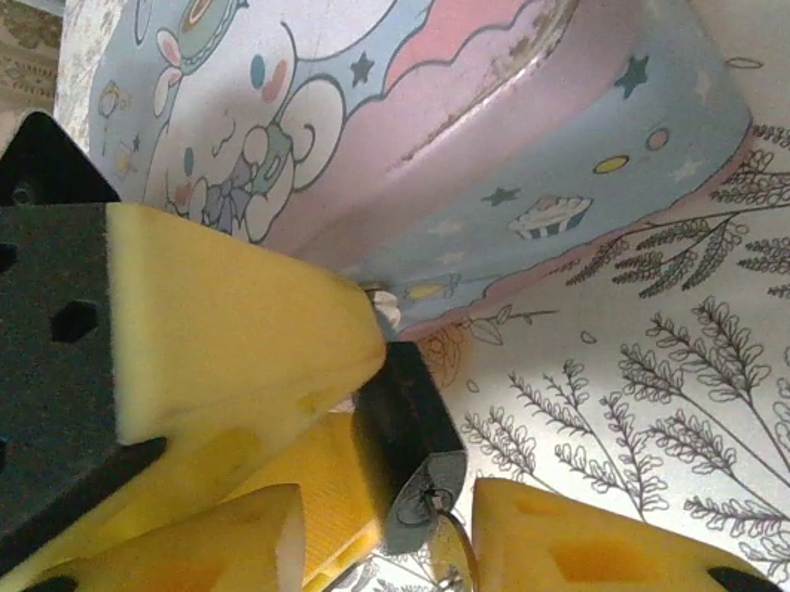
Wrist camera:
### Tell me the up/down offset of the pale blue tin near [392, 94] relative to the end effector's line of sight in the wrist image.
up: 61 millimetres

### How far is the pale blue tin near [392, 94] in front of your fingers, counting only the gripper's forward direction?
~21 millimetres

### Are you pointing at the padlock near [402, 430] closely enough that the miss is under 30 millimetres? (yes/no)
yes

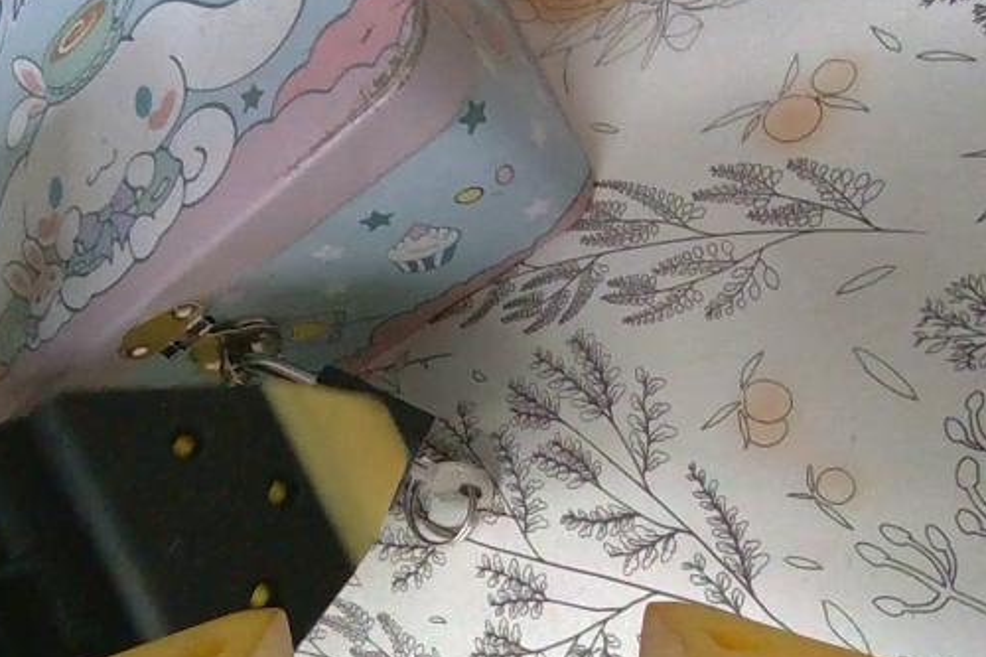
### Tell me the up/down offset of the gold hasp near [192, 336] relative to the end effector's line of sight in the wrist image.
up: 8 millimetres

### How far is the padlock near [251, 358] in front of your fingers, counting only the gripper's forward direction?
~75 millimetres

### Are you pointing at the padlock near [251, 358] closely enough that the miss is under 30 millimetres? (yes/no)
no

